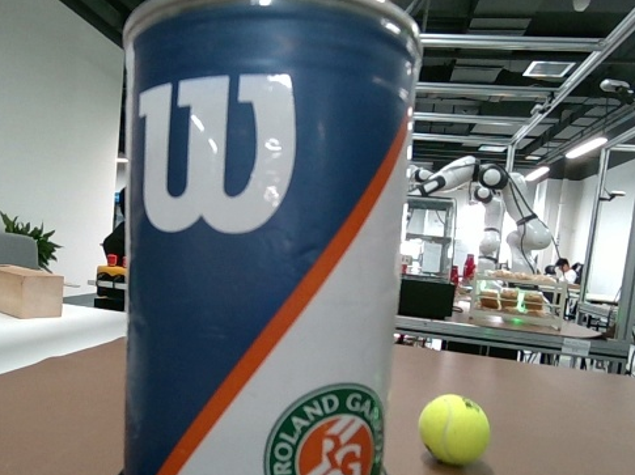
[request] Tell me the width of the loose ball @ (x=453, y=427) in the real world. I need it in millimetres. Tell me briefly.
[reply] Measured across, the loose ball @ (x=453, y=427) comes to 66 mm.
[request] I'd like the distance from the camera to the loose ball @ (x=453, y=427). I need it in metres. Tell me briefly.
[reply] From where the picture was taken, the loose ball @ (x=453, y=427) is about 0.480 m away.
